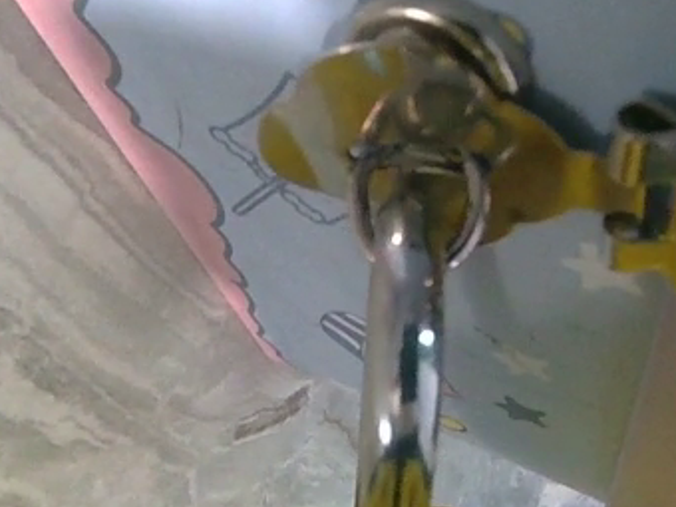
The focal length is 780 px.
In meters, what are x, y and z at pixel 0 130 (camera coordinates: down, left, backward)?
(-0.012, 0.034, -0.077)

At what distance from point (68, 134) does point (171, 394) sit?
51 mm

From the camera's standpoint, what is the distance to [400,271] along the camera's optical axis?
0.07m

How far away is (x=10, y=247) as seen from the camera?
0.08 meters

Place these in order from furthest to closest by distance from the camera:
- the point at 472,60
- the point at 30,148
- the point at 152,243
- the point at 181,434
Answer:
the point at 181,434, the point at 152,243, the point at 30,148, the point at 472,60

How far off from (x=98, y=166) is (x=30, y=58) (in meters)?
0.02

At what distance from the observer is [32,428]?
9.6 cm

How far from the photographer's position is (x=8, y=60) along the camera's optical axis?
76 mm

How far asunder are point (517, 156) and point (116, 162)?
51mm

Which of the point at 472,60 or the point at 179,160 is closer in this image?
the point at 472,60

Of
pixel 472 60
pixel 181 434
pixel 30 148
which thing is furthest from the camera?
pixel 181 434

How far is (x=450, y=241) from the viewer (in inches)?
2.69

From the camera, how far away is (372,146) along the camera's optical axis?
0.07m

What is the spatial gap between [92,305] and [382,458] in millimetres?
49

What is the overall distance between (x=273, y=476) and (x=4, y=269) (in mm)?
98

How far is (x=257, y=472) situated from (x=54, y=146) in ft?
0.32

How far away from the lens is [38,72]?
0.08m

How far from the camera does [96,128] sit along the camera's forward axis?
0.292ft

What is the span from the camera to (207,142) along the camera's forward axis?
0.09 metres

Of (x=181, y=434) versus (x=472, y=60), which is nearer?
(x=472, y=60)

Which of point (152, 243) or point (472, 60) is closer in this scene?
point (472, 60)

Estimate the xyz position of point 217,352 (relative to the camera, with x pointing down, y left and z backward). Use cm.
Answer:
(1.7, 2.0, -13.1)

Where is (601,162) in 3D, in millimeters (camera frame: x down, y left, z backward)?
(-7, -21, -61)
